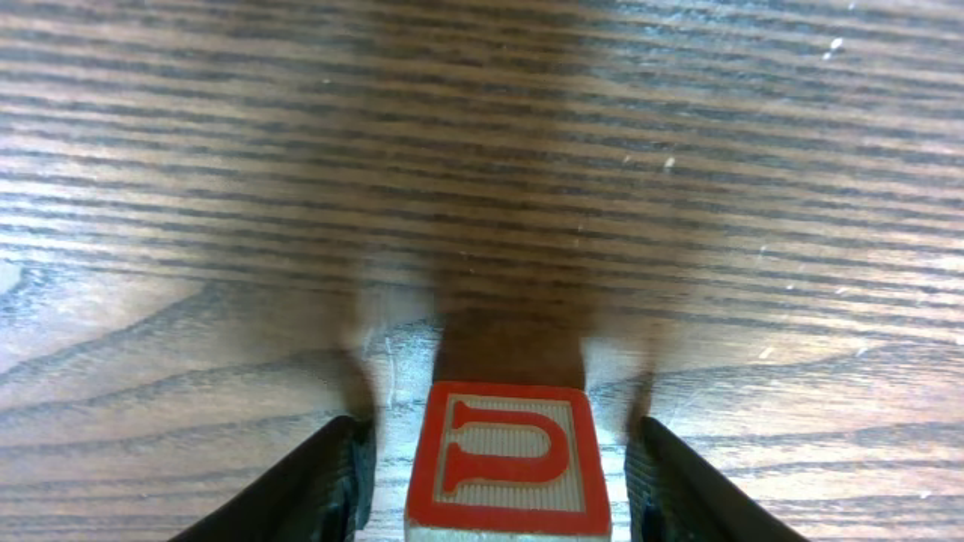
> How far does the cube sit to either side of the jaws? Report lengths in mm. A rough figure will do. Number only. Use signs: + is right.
5
